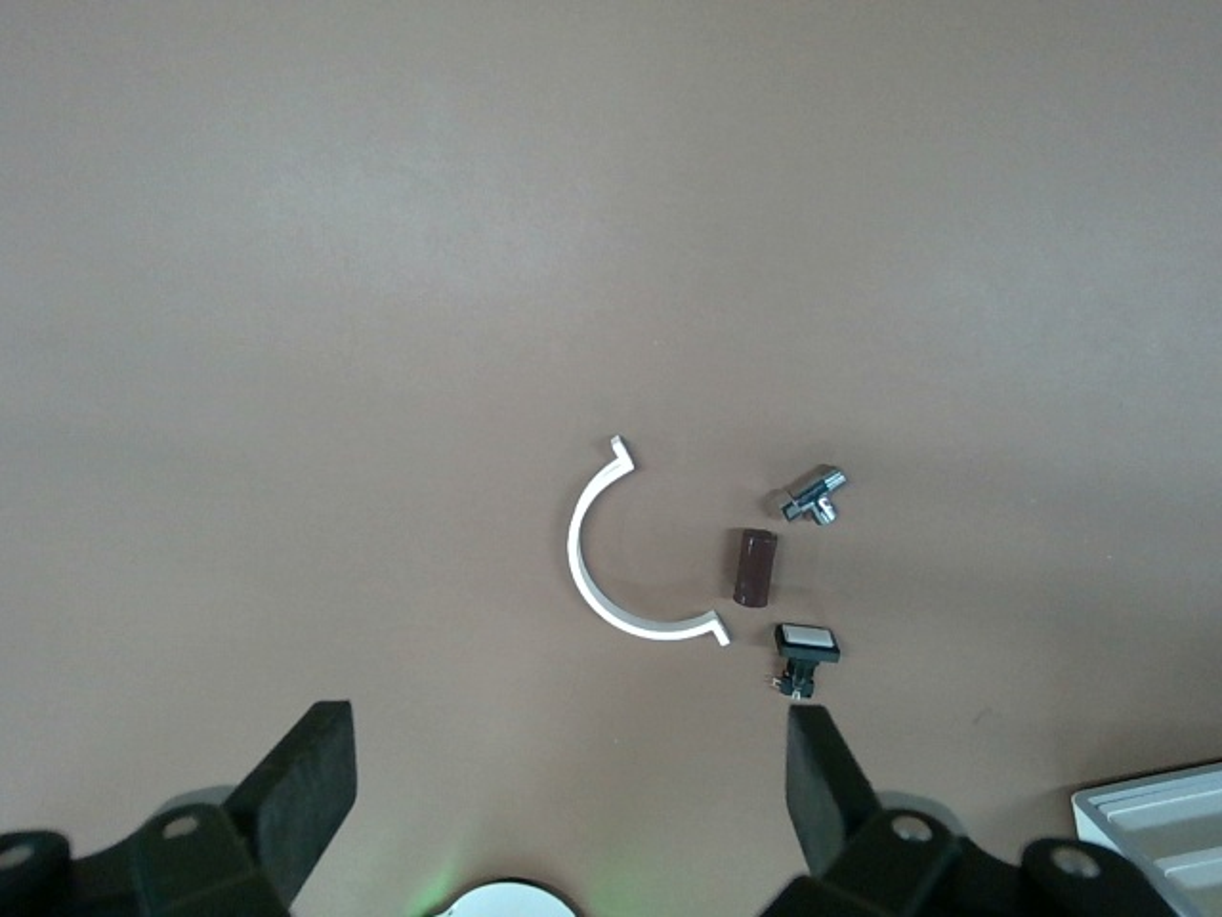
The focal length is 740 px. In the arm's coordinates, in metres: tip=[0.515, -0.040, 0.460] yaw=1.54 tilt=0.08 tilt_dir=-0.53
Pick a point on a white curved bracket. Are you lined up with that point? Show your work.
White curved bracket: at (621, 467)
Going straight down, the gripper lands at: (625, 457)
Error right in the picture ≈ -0.004 m
Error up in the picture ≈ -0.008 m
Picture right, in the arm's axes = (cos(yaw), sin(yaw)) = (cos(1.54), sin(1.54)) = (0.031, 1.000)
Picture up, in the arm's axes = (-sin(yaw), cos(yaw)) = (-1.000, 0.031)
Move = error right × picture right + error up × picture up = -0.004 × (0.031, 1.000) + (-0.008) × (-1.000, 0.031) = (0.008, -0.004) m
Goal = tip + move = (0.515, -0.040) + (0.008, -0.004) = (0.523, -0.044) m
Distance to move = √(0.008² + (-0.004)²) = 0.009 m
Lined up (within 0.02 m)? 0.009 < 0.02, so yes
